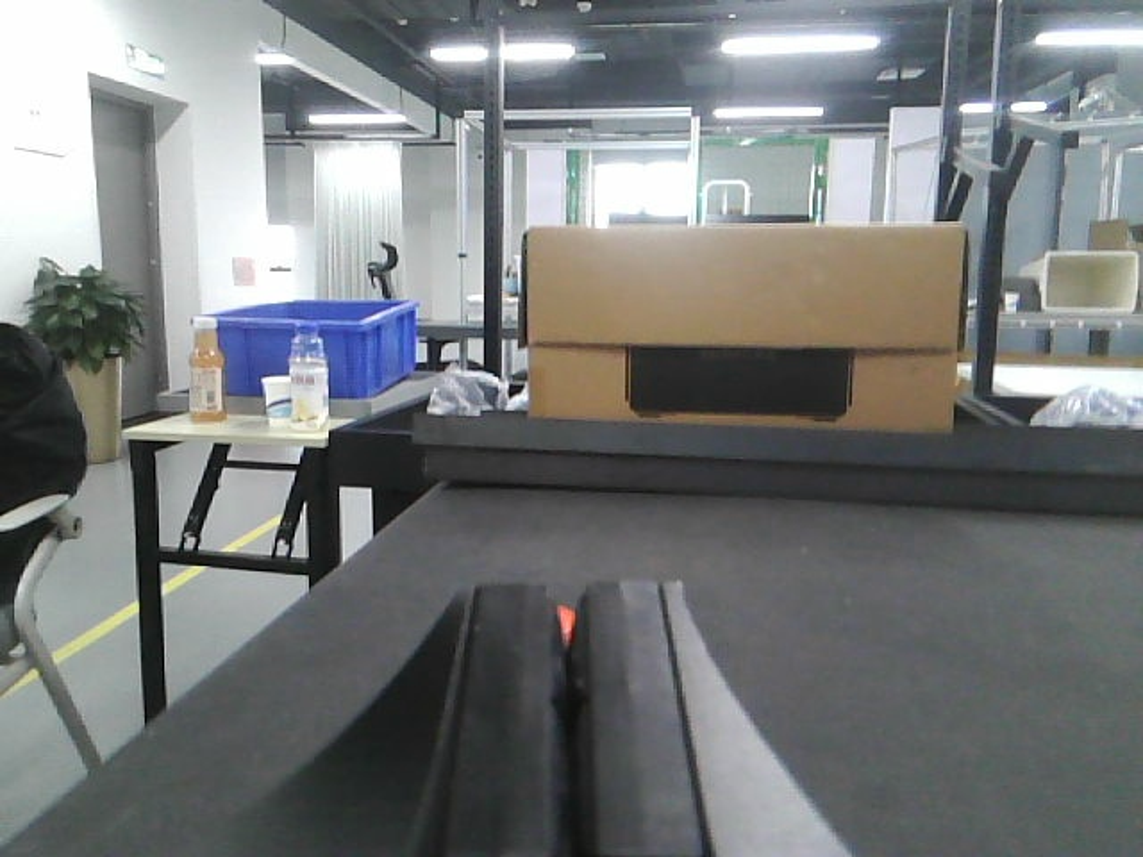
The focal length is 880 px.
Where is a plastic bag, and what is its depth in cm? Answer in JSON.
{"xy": [467, 393], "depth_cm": 151.9}
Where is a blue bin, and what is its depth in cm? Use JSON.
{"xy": [367, 334], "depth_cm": 163.4}
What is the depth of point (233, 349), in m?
1.632
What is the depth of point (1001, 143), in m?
1.677
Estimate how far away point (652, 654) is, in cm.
9.1
